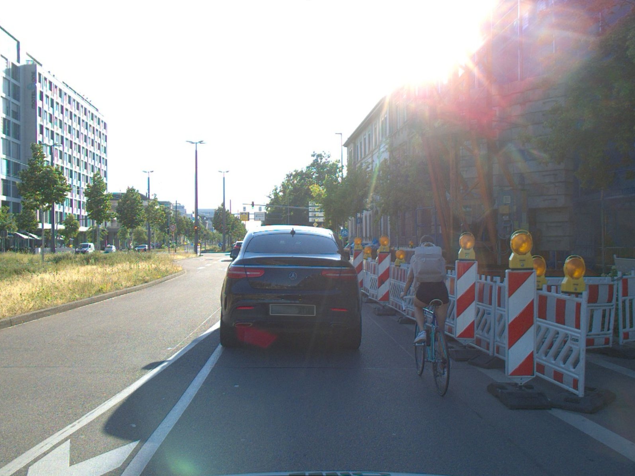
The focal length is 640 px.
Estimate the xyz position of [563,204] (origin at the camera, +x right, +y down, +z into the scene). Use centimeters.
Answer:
(571, -74, 1498)

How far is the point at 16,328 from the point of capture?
10.8 metres

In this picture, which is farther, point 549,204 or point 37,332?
point 549,204

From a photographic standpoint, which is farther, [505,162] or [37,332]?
[505,162]

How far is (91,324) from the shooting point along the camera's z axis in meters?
11.4

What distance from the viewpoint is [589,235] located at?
20.3 m

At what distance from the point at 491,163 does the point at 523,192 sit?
3.05 ft

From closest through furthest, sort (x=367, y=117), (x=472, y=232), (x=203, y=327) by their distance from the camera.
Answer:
1. (x=203, y=327)
2. (x=472, y=232)
3. (x=367, y=117)

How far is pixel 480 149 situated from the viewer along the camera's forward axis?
1363 centimetres

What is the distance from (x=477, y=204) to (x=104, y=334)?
8.80 meters

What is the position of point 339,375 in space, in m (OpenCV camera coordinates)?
(0.26, 1.57, 7.69)

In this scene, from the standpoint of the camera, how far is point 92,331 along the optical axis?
34.5ft

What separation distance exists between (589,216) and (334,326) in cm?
1463

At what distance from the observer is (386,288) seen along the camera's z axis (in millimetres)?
14256

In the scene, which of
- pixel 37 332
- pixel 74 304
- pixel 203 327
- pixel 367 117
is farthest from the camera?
pixel 367 117

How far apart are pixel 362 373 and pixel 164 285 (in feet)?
50.6

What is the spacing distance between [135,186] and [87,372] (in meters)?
43.5

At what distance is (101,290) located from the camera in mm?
16979

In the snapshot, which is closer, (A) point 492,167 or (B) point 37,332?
(B) point 37,332

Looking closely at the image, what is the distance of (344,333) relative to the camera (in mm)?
8924

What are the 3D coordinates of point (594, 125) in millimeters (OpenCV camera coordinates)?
(4695, -1810, 10938)

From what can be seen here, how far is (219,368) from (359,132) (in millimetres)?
57610

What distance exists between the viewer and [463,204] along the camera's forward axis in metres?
15.0
